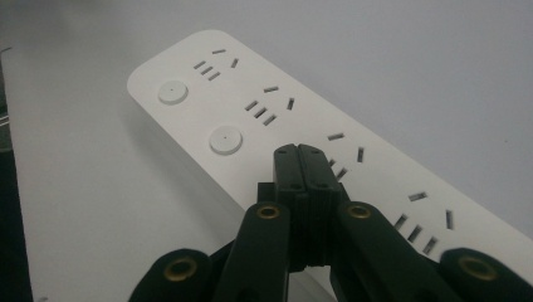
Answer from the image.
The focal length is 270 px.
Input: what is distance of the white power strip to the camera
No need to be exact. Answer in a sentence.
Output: The distance from the camera to the white power strip comes out to 138 millimetres.
